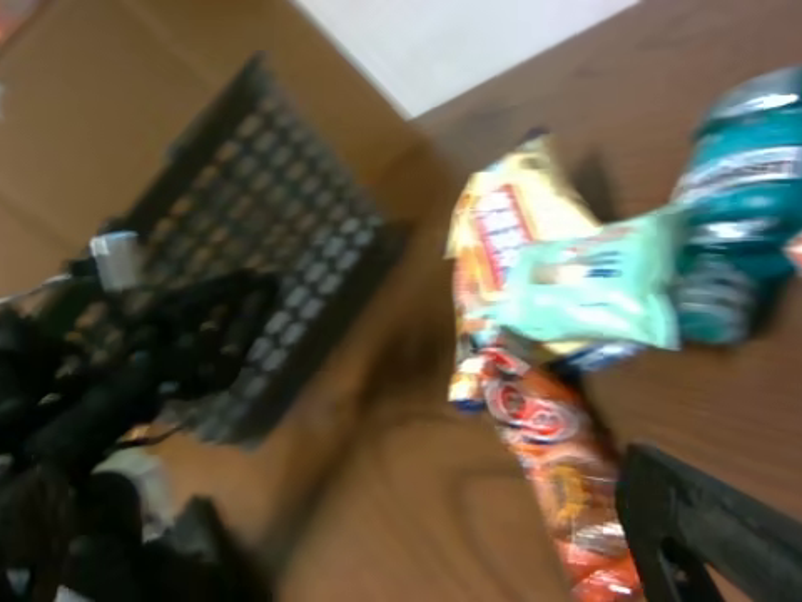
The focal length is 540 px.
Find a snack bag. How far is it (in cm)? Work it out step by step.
Position in the image: (587, 291)
Endpoints: (506, 273), (671, 278)
Size in pixels = √((671 − 506)² + (278 − 273)²) = 165 px
Physical size ≈ 9.0 cm
Depth = focal length × physical size / size in pixels = 540 × 9.0 / 165 = 29.5 cm
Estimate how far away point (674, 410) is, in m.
0.258
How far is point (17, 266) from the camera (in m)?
0.863
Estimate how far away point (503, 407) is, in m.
0.307
